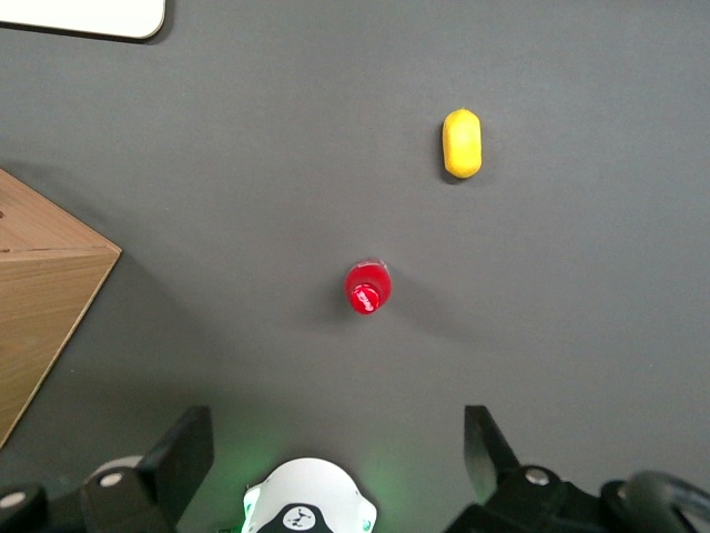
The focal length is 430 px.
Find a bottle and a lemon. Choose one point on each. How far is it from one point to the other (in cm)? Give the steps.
Bottle: pixel (368, 283), depth: about 40.4 cm
Lemon: pixel (462, 124), depth: about 51.2 cm
Gap across the image: about 21.8 cm
Depth gap = 51.2 - 40.4 = 10.8 cm
Straight-line distance = sqrt(gap across the image^2 + depth gap^2) = sqrt(21.8^2 + 10.8^2) = 24.3 cm
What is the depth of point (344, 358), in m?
0.594
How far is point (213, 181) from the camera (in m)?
0.573
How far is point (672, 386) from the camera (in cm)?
58.4
